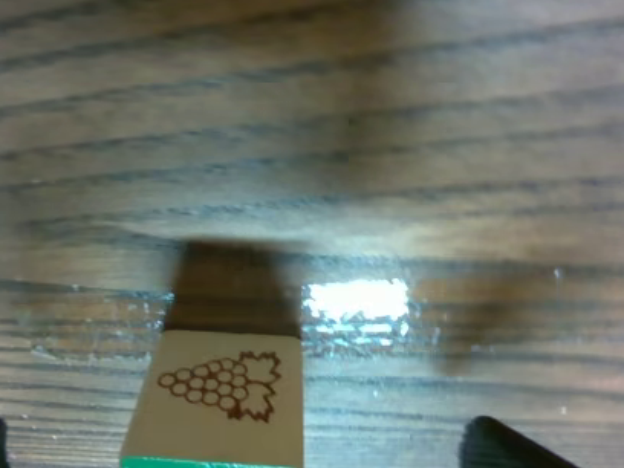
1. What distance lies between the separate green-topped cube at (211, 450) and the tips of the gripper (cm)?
I estimate 1.9 centimeters.
